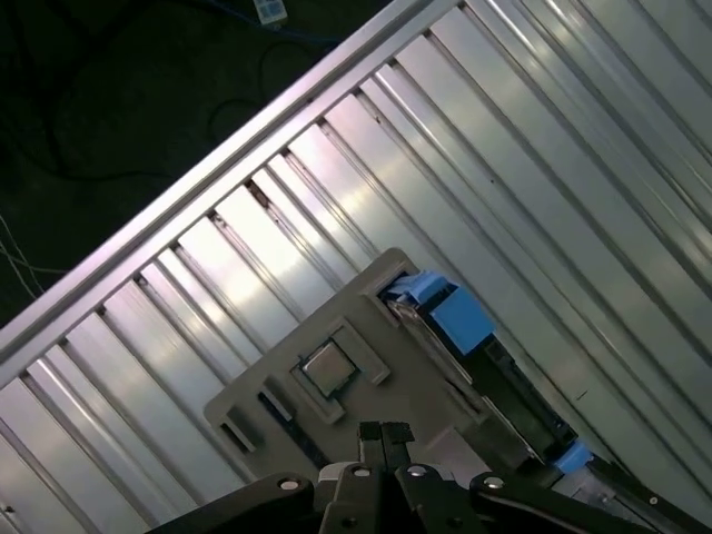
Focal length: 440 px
Input: How much distance separates the camera from the disk at <458, 319>?
Output: 20.9 cm
Input: How far is the spot at pixel <205, 146> from where the picture was taken?
Output: 118.2 cm
Input: More than 90 cm between the camera and the spot at pixel <672, 75>? Yes or no?
Output: No
